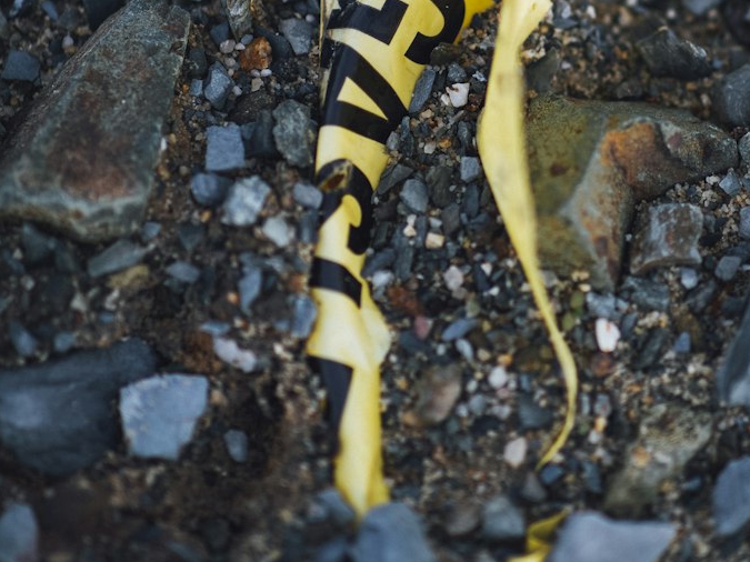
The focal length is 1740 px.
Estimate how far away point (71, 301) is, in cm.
36.9
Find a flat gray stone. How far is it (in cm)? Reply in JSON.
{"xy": [63, 405], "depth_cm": 35.8}
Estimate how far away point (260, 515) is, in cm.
35.2
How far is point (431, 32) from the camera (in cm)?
39.7
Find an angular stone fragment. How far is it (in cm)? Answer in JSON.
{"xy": [610, 173], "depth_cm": 38.1}
